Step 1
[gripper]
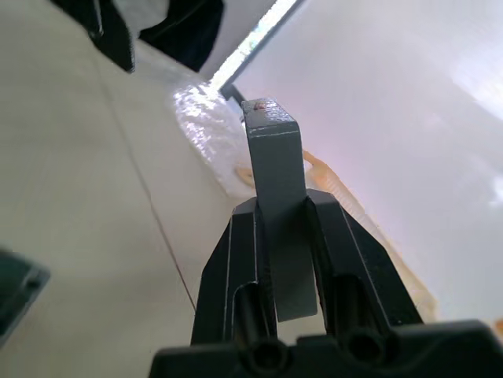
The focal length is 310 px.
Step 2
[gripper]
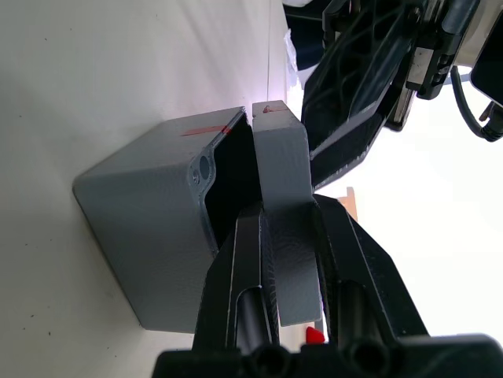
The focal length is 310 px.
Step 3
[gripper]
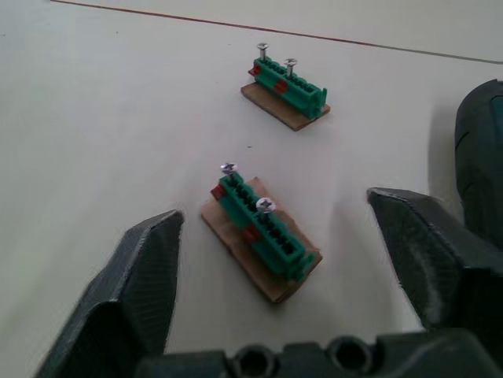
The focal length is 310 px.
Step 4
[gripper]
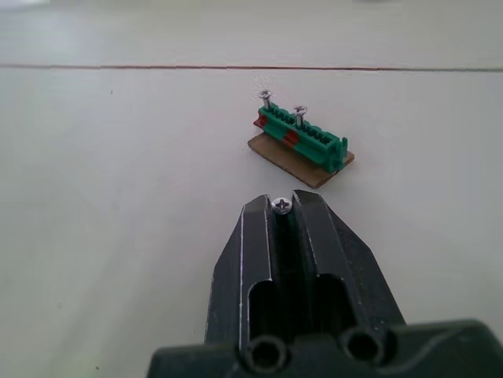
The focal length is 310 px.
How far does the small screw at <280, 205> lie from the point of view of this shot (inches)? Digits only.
3.7

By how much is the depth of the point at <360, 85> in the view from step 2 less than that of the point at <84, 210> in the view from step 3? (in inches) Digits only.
1.0

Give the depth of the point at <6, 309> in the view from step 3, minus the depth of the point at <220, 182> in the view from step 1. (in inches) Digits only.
-16.1

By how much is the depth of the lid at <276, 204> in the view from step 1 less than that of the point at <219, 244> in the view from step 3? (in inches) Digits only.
1.0

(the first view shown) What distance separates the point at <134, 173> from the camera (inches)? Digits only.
14.3

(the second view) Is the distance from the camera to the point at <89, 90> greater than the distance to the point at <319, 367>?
yes

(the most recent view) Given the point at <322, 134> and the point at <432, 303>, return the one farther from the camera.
point at <322, 134>

